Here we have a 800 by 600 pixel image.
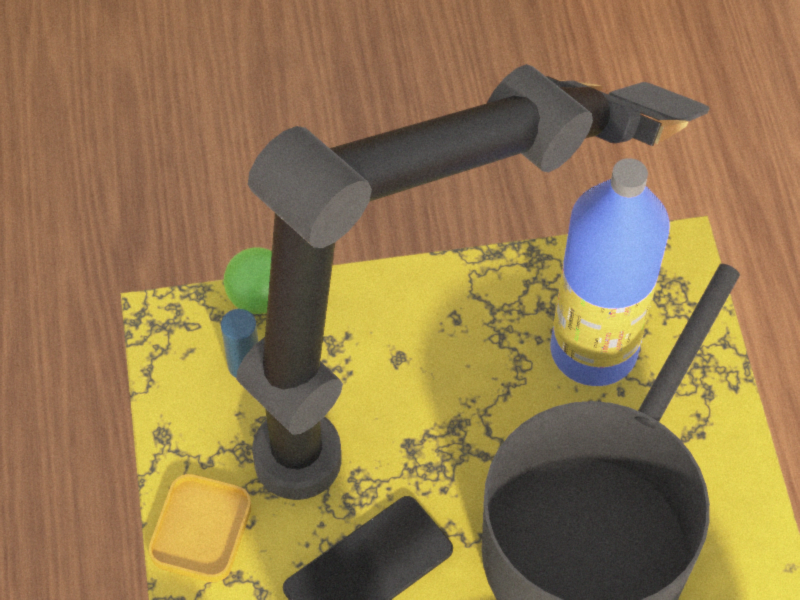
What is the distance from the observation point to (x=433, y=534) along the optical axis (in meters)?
1.68

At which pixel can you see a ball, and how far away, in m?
(249,279), 1.757 m

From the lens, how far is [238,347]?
1.71 metres

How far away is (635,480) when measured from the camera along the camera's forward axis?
5.627 ft

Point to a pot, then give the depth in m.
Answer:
[602,492], 1.709 m

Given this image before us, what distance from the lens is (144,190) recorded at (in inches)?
107.95

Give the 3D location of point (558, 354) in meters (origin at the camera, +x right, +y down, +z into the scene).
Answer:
(0.156, 0.054, 1.762)

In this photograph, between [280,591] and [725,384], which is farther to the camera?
[725,384]

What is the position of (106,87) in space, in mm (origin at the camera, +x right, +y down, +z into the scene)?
(-466, -337, 2839)

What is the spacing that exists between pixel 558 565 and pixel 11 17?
1.62 metres

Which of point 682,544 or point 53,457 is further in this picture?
point 53,457

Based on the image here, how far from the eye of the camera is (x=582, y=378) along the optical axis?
5.780 ft

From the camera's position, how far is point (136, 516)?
2472mm

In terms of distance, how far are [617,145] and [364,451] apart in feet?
3.88

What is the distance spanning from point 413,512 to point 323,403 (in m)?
0.18

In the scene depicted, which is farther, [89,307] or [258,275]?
[89,307]

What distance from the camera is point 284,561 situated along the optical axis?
1.68 m

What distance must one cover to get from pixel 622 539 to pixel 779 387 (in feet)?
3.15

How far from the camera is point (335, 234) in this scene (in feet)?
4.48
